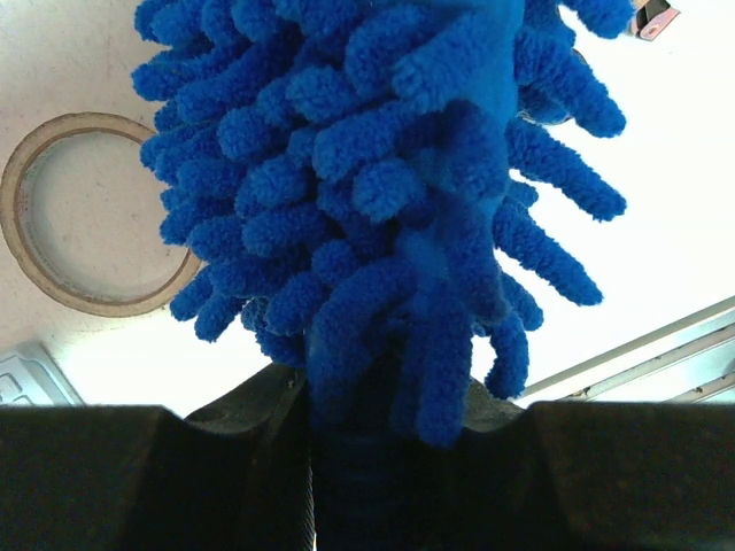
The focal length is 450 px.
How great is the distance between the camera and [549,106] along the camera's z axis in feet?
0.309

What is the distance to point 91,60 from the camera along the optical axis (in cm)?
19.6

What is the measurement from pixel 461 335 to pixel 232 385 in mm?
184

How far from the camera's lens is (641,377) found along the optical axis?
0.254m

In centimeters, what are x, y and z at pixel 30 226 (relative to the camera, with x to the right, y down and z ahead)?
(-15.7, -2.2, 20.7)

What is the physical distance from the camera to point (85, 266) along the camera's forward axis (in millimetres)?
216

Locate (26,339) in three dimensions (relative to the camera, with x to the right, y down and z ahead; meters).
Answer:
(-0.169, 0.032, 0.222)

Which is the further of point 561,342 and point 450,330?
point 561,342

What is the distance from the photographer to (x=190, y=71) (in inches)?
3.90

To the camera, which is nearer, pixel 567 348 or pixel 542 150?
pixel 542 150

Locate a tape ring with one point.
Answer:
(98, 212)

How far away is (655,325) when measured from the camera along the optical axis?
0.247m

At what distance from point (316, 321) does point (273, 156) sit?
35 millimetres

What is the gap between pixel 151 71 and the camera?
0.336 feet

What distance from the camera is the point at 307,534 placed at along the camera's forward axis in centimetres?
9.4

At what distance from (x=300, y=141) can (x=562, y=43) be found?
53 millimetres

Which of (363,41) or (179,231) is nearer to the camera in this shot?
(363,41)

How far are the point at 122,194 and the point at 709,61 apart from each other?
288mm
